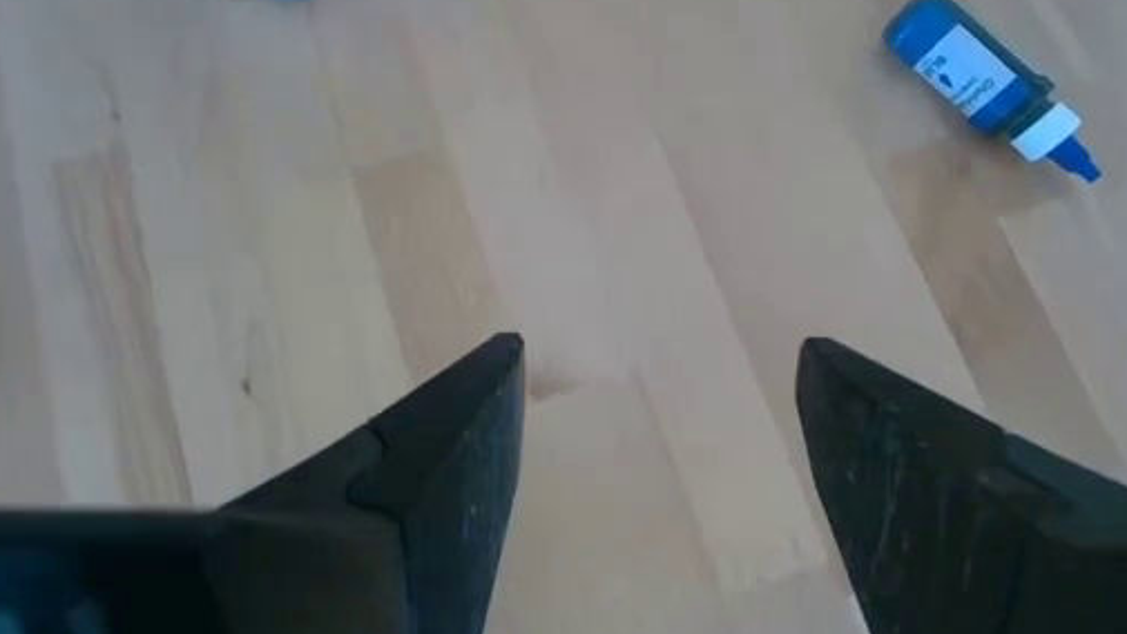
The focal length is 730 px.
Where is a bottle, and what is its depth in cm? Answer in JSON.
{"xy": [940, 41], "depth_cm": 33.7}
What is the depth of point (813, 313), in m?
0.325
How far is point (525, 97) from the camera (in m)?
0.348
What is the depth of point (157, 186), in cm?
32.5
